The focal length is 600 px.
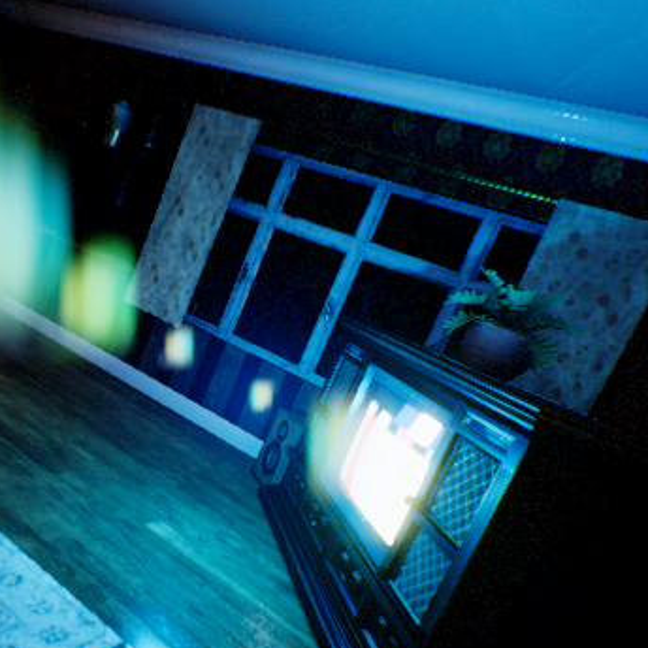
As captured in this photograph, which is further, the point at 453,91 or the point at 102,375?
the point at 102,375

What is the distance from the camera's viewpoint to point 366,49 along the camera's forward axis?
183 inches

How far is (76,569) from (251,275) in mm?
3357

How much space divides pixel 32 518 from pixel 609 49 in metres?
3.79

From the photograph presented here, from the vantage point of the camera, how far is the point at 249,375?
16.8ft

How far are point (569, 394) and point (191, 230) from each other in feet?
10.8

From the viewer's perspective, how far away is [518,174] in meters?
4.56

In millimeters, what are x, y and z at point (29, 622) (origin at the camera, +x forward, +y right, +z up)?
(1885, -1026, -1044)

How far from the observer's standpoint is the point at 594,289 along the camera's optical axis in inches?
165

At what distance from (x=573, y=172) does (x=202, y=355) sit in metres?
3.12

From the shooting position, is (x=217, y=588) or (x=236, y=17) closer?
(x=217, y=588)

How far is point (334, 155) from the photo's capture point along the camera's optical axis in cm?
507

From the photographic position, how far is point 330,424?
378cm

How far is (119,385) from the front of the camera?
5.38 meters

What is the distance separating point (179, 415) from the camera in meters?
5.27

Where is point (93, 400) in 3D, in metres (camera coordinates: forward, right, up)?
(4.63, -1.89, -0.63)

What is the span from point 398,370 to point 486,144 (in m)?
2.14

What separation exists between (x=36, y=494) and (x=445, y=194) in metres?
3.50

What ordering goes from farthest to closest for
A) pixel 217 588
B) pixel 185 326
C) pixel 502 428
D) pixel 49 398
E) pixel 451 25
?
1. pixel 185 326
2. pixel 49 398
3. pixel 451 25
4. pixel 217 588
5. pixel 502 428

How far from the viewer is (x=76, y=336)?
586cm

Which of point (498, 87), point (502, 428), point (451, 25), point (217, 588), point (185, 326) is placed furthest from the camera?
point (185, 326)

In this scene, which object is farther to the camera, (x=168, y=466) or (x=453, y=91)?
(x=453, y=91)

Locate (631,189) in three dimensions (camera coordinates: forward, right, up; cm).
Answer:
(431, 190, 83)
